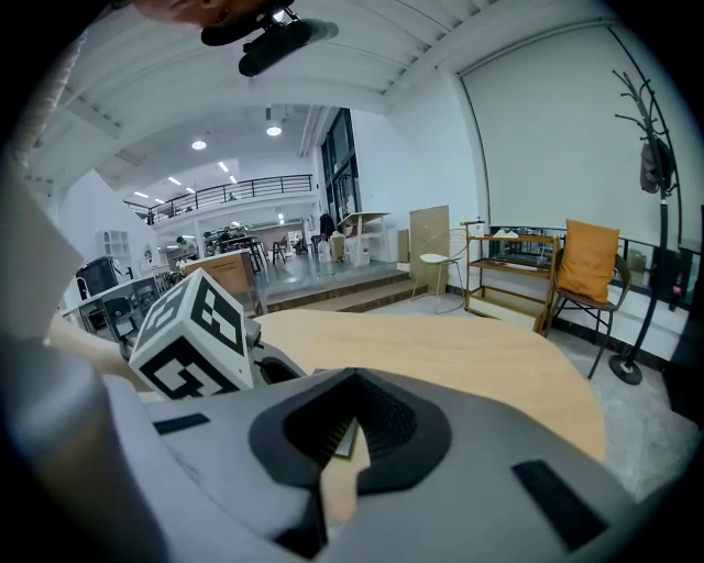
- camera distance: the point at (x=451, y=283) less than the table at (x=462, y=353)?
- No.
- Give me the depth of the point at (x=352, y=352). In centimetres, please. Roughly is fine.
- 39 cm.
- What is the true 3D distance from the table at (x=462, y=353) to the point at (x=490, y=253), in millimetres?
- 1728 mm.
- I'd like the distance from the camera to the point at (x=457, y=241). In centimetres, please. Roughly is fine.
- 159 cm.
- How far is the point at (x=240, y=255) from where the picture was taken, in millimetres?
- 1332 mm.
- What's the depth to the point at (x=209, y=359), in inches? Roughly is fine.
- 3 in.
